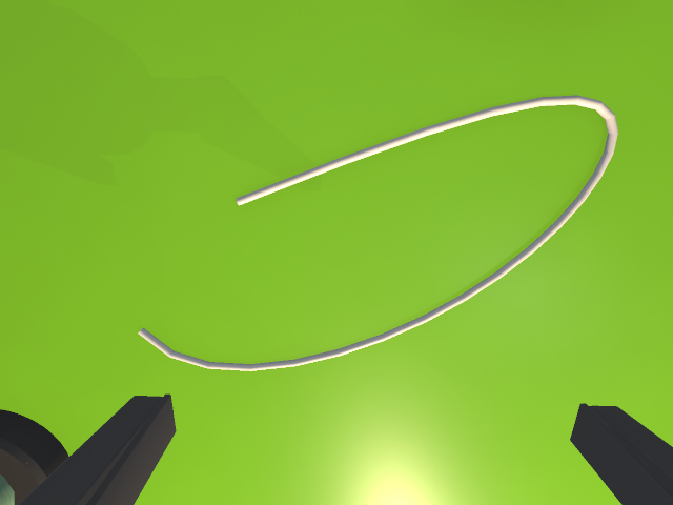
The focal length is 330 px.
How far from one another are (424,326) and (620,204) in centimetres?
12.2

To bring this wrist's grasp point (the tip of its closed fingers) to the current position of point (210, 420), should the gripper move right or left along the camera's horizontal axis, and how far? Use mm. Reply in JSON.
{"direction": "left", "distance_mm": 90}

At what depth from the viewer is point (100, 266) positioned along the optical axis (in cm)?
18.9

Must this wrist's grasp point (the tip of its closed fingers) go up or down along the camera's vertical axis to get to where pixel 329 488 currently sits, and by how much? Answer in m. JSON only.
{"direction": "down", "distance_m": 0.125}

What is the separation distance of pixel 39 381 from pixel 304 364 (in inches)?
6.56

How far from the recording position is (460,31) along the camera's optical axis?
0.157 metres

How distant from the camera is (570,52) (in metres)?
0.159

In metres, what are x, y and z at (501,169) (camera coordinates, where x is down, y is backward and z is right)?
(-0.043, -0.173, 0.085)

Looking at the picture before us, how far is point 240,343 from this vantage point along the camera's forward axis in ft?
0.660

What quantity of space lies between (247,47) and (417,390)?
0.695ft

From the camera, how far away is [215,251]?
18.6cm

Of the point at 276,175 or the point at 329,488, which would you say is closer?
the point at 276,175

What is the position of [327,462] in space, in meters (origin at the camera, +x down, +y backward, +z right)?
(0.141, -0.224, -0.006)

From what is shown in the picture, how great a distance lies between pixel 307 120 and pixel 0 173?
0.538 ft

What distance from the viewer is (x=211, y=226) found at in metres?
0.182

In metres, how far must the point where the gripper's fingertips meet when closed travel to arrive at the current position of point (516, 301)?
0.150

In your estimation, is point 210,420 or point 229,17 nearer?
point 229,17

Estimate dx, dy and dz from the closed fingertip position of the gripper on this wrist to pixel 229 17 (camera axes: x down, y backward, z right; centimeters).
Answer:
(-14.8, -7.9, -5.9)

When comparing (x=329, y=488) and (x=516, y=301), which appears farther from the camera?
(x=329, y=488)

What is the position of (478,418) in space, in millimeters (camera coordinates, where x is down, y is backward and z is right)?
(106, -214, 91)

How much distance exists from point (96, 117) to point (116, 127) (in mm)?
10

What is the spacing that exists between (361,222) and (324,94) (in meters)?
0.067

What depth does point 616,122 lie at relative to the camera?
0.548 feet

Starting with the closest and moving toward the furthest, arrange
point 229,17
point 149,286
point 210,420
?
1. point 229,17
2. point 149,286
3. point 210,420

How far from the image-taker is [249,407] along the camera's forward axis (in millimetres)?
213

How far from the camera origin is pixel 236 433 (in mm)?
219

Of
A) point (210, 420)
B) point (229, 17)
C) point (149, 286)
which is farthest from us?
point (210, 420)
